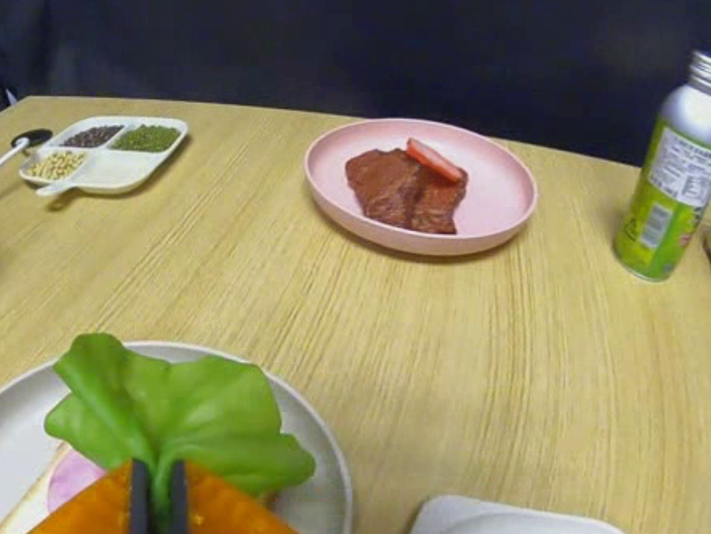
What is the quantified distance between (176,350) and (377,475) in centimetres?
13.3

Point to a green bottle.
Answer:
(670,177)

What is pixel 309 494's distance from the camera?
224 mm

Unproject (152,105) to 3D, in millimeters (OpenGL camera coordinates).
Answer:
(-255, 249, -626)

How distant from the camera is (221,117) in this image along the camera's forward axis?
1.923ft

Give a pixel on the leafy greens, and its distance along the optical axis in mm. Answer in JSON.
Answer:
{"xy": [172, 416], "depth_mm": 147}

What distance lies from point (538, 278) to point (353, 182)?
18.3 cm

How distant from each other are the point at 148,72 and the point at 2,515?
0.788m

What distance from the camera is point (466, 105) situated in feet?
2.070

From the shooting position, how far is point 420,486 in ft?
0.824

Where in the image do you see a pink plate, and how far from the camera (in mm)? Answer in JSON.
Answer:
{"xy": [492, 201], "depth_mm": 451}

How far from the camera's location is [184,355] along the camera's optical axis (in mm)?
270

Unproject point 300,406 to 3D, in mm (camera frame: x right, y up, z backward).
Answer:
(-23, -76, -244)

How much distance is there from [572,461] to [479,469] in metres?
0.060

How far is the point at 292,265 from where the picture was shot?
383 mm

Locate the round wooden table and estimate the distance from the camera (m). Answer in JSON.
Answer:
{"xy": [564, 377], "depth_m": 0.315}

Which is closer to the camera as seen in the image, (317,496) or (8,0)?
(317,496)

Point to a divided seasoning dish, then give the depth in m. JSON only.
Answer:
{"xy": [103, 153], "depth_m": 0.477}

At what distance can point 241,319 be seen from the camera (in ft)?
1.100

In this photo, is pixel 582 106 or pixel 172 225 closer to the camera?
pixel 172 225

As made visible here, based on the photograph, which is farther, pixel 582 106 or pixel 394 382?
pixel 582 106

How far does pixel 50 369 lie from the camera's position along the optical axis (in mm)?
242
